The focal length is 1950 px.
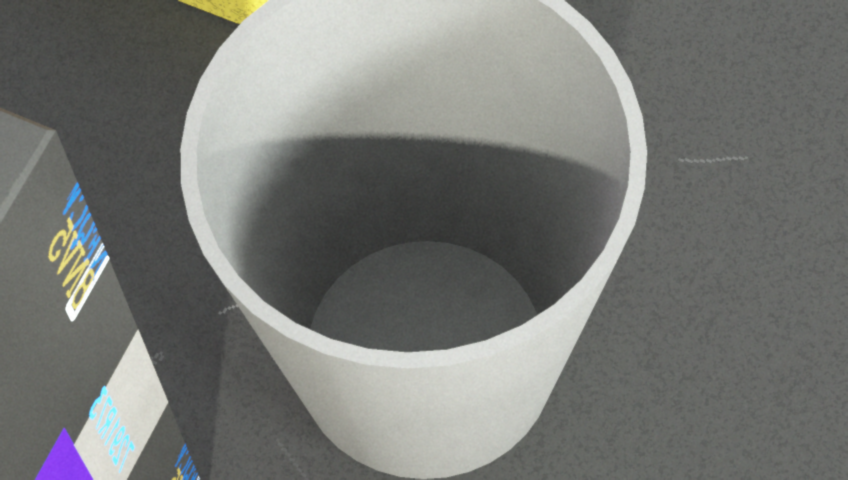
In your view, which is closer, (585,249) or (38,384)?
(38,384)

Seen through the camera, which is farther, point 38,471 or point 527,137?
point 527,137

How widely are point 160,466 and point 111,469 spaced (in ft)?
0.100

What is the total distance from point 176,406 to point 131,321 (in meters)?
0.109

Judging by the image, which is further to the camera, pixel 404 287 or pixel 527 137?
pixel 404 287

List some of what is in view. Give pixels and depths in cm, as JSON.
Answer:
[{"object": "cup", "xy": [415, 210], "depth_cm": 45.6}]

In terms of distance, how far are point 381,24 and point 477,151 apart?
47 millimetres

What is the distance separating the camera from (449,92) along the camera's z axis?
41.6 centimetres

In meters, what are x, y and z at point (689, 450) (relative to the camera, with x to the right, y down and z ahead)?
(0.061, 0.048, 0.448)

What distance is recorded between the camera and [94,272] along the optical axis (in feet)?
1.055

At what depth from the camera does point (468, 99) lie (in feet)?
1.365

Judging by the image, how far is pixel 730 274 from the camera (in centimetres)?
46.6

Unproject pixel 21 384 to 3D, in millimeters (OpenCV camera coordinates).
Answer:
(-64, 23, 310)

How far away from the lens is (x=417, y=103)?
0.420m

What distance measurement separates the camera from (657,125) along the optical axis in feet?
1.586

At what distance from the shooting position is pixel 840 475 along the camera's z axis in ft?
1.458

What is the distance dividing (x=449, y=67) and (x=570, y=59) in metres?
0.034

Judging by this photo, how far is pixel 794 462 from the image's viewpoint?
44.6 centimetres
